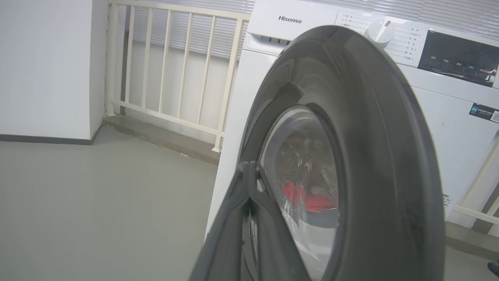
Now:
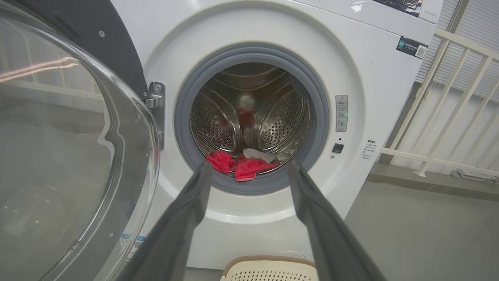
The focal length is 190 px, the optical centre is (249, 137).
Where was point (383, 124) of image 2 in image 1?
[458, 181]
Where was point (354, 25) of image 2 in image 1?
[425, 92]
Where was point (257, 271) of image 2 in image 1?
out of view
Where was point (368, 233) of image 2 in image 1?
out of view
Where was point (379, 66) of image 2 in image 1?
[451, 127]
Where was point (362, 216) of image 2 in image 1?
out of view
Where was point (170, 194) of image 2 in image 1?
hidden
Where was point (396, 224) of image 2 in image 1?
out of view
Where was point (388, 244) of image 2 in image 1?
out of view
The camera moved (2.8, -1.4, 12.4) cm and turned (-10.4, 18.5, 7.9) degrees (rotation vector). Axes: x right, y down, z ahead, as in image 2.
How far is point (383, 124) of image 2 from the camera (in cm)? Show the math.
In image 1: (458, 181)
Lens distortion: too large to triangulate
Depth ≈ 39.4 cm
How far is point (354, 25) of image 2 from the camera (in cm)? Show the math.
In image 1: (425, 92)
Lens distortion: too large to triangulate
Depth ≈ 31.7 cm
